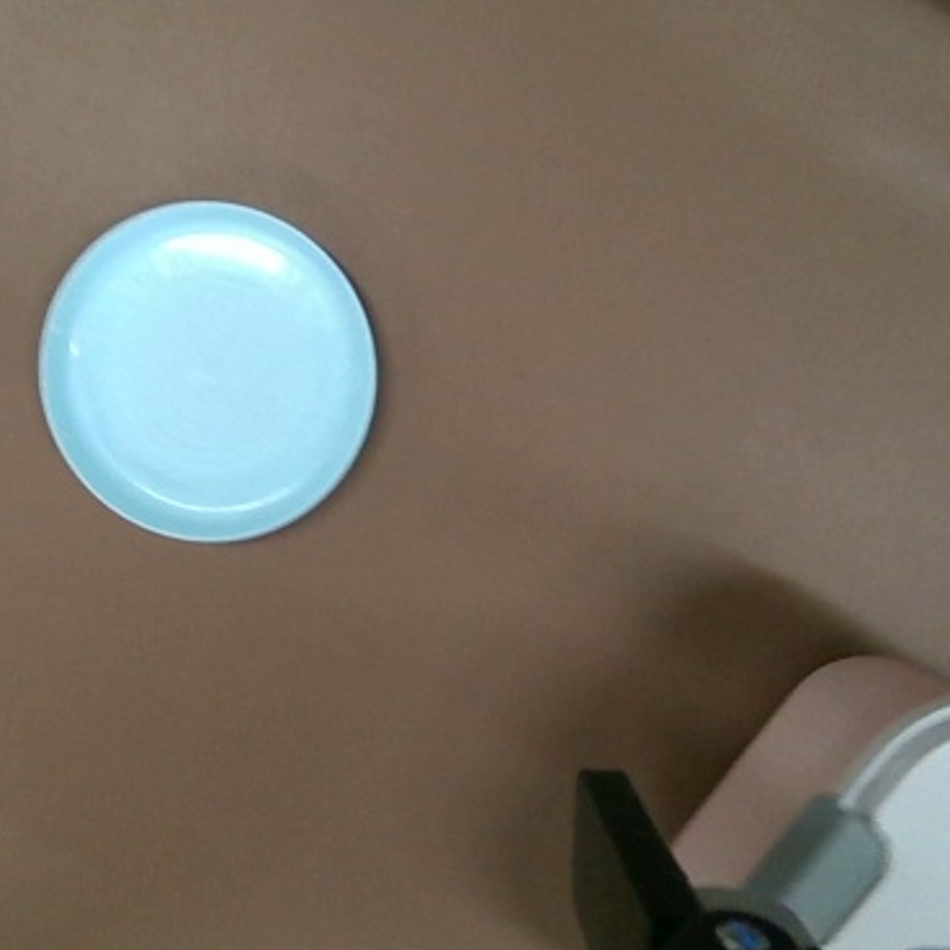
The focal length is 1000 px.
Determine the physical width of the light blue plate seen at (207, 359). Report lengths in meters.
Answer: About 0.188 m.
What's the depth of the light blue plate seen at (207, 359) in this frame, in meters?
Answer: About 0.556 m.
